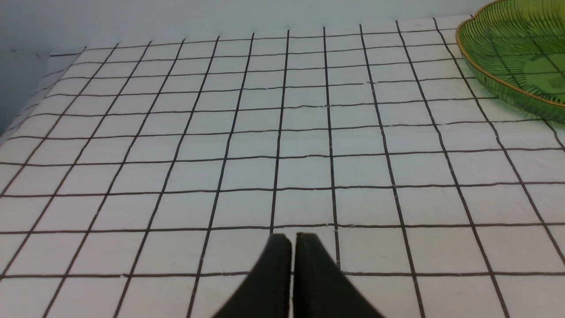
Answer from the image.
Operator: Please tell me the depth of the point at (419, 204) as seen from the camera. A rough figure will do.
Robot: Roughly 12 inches.
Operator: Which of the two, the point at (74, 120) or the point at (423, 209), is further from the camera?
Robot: The point at (74, 120).
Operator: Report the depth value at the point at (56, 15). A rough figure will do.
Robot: Roughly 20 inches.
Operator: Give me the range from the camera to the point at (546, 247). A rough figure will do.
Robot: Roughly 10 inches.
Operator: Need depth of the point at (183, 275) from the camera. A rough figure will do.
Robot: Roughly 10 inches.
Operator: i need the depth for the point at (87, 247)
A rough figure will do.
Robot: Roughly 11 inches.
